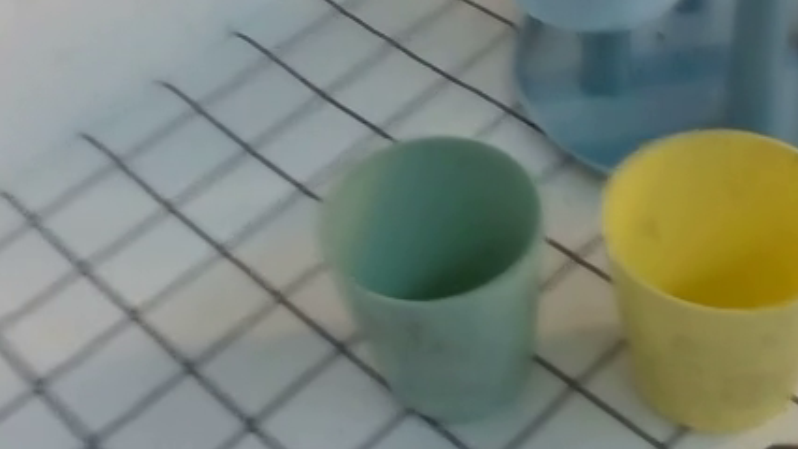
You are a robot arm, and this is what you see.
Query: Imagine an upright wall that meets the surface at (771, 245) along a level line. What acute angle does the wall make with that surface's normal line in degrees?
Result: 82
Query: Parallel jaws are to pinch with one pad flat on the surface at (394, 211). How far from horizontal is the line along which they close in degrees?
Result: 24
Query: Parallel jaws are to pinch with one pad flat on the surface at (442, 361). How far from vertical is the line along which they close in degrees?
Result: 80
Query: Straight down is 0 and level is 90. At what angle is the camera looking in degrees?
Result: 44
